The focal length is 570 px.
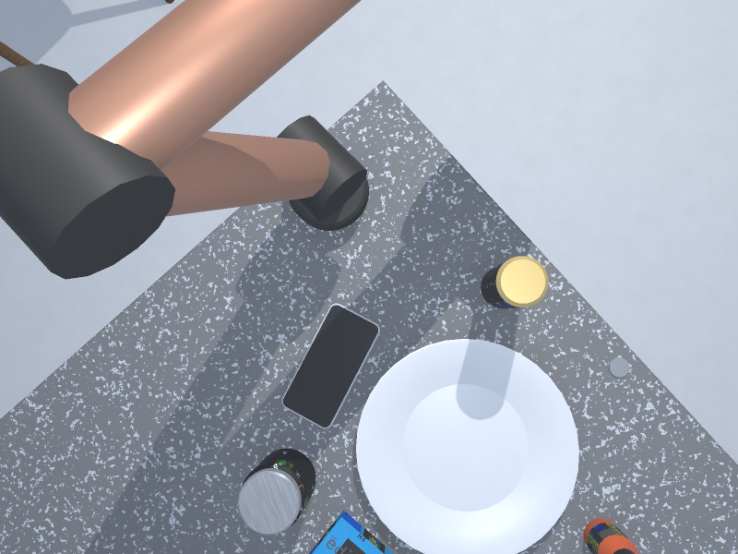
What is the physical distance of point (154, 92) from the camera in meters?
0.29

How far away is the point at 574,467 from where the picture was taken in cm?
68.1

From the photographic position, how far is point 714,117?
1466mm

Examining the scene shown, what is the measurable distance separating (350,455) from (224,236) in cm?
32.2

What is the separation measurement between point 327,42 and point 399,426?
3.870ft

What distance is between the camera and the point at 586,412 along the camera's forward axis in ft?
2.30

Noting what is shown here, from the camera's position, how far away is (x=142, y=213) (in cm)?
31.4

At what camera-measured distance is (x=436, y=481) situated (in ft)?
2.31

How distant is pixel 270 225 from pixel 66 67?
48.21 inches

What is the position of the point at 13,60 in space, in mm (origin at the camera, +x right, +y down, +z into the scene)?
(-829, -505, 1338)

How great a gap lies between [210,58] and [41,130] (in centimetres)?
9.0

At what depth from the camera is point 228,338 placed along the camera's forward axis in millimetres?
738

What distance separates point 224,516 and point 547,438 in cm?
41.3

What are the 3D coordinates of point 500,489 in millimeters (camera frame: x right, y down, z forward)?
(160, 259, 698)

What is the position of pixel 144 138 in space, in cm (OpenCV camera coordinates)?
(-11.6, -7.2, 29.6)

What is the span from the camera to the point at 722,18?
1.48m

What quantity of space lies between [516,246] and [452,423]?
9.18 inches

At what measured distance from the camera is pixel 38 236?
275 mm
